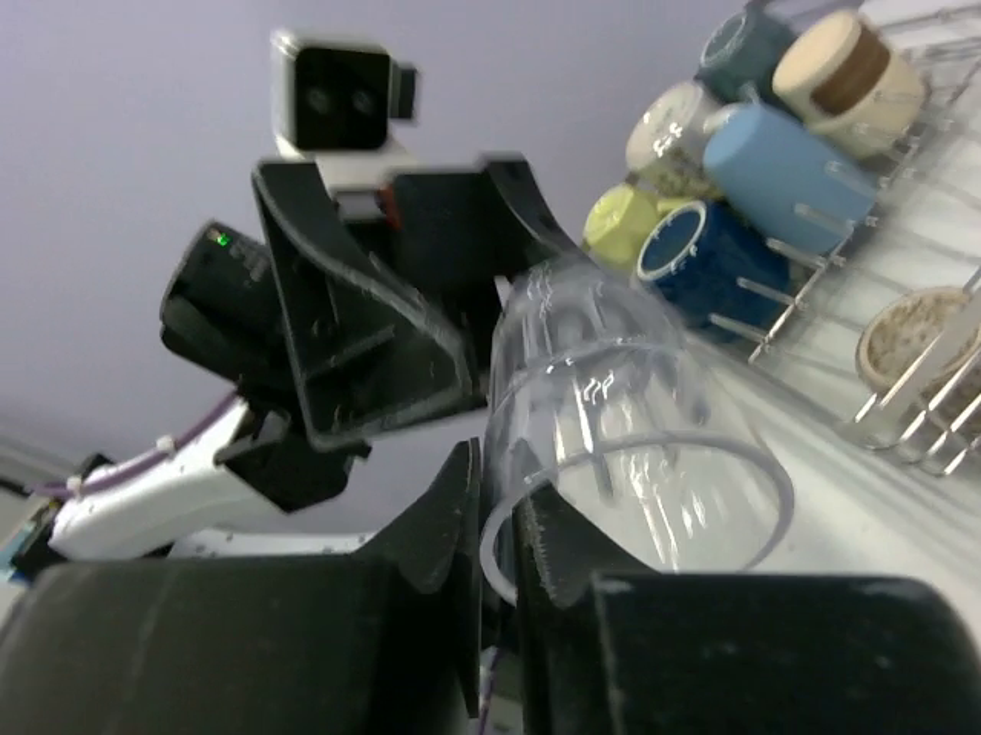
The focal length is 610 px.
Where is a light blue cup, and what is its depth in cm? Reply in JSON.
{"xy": [799, 190], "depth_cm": 41.0}
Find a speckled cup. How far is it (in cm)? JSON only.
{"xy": [911, 322], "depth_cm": 31.3}
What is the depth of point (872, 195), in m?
0.416
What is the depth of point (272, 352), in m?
0.305
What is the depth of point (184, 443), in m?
0.383
